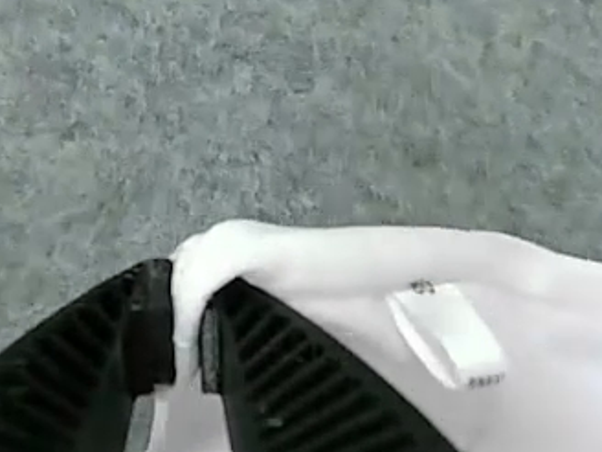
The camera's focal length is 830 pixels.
In this photo, of the spot at pixel [43, 418] and the little sewn label at [446, 333], the one closer to the camera is the spot at pixel [43, 418].
The camera's distance to the spot at pixel [41, 261] comes out to six inches.
Comparing how far the spot at pixel [410, 146] and the spot at pixel [118, 366] are from the camera, the nearer is the spot at pixel [118, 366].
The camera sees the spot at pixel [206, 46] at a depth of eight inches.
The spot at pixel [520, 351] sits seven inches from the camera.
